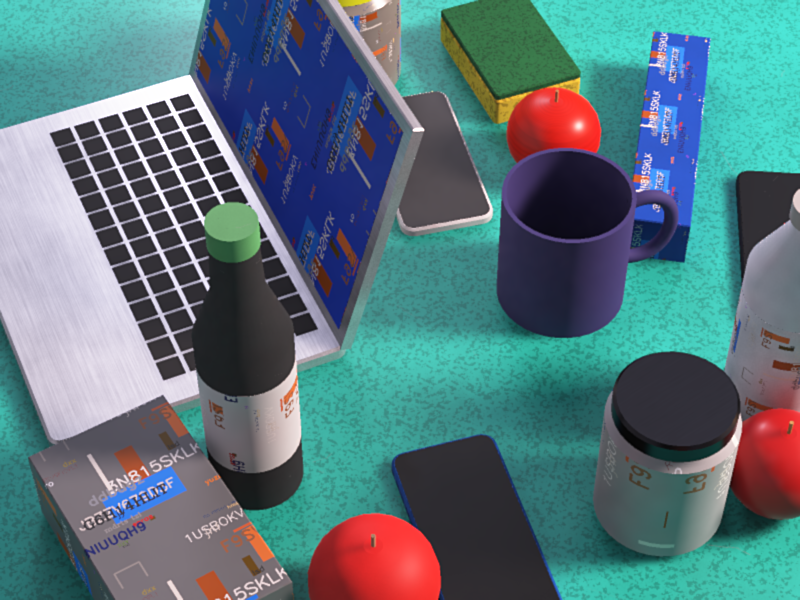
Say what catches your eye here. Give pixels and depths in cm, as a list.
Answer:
- mug [567, 270]: 117.6 cm
- sponge [506, 52]: 138.0 cm

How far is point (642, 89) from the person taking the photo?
1397mm

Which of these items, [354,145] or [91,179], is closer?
[354,145]

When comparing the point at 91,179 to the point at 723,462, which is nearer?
the point at 723,462

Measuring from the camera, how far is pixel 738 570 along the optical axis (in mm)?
1101

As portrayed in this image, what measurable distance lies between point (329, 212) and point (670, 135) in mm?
275

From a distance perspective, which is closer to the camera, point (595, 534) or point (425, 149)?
point (595, 534)

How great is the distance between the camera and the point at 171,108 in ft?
4.481

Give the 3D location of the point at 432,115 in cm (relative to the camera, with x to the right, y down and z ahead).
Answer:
(2.5, -14.1, 136.6)

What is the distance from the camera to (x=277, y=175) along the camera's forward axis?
4.152 ft

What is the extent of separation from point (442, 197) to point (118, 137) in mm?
250

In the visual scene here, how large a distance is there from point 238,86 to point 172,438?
0.323 metres

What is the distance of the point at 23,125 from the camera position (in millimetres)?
1353

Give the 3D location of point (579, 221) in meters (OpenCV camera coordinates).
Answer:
(0.127, -0.055, 1.261)

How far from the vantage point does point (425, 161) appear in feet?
4.369

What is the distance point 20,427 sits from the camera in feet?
3.858

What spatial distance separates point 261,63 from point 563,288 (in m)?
0.274

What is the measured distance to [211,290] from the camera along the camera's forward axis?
1.011 metres
